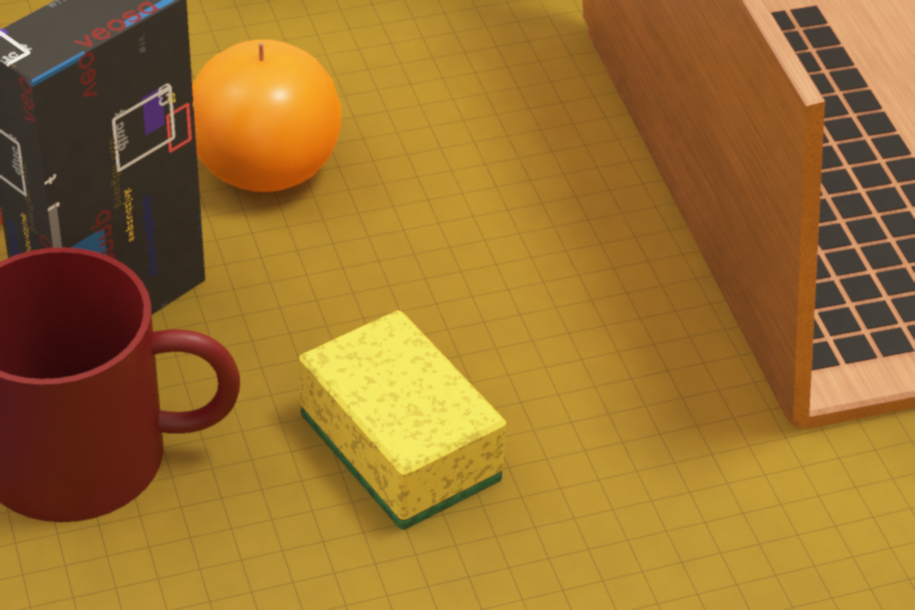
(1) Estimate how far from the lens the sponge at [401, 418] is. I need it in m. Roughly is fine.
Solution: 1.00
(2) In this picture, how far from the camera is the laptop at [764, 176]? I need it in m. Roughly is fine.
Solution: 1.00
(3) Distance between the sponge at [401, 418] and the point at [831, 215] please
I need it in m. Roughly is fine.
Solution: 0.27
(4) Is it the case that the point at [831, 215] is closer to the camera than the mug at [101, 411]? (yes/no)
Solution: No
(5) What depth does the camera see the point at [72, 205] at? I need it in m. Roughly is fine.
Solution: 1.01
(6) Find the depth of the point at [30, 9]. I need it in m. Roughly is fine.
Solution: 1.27
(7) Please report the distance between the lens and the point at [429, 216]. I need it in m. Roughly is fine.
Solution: 1.16
